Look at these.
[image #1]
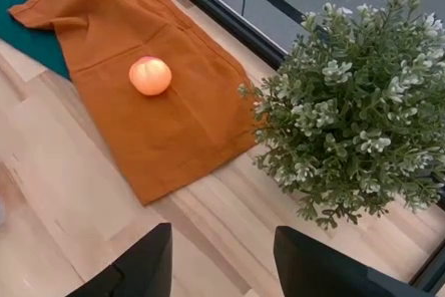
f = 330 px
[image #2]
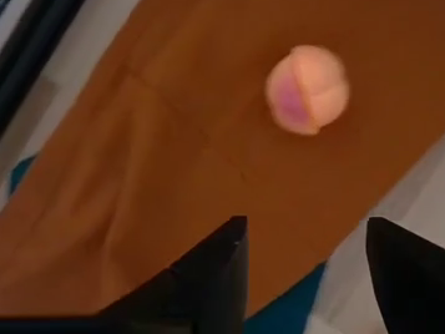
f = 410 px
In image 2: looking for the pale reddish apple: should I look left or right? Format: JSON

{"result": "right"}

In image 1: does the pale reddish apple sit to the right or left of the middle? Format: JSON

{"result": "left"}

